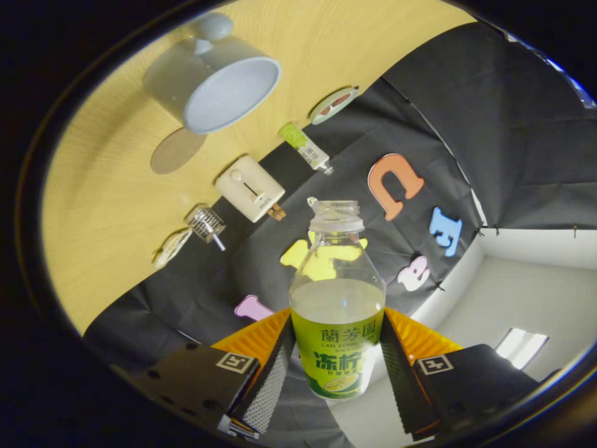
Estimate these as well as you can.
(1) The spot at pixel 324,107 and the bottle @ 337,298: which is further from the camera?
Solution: the spot at pixel 324,107
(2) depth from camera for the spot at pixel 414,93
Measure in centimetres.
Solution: It's 64.4 centimetres away.
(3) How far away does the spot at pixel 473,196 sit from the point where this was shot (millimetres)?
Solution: About 923 millimetres from the camera.
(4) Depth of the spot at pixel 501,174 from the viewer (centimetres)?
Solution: Depth: 53.8 centimetres.
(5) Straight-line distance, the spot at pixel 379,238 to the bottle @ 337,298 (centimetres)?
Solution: ~83.9 centimetres
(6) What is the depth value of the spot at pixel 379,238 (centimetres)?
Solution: It's roughly 86.0 centimetres from the lens.
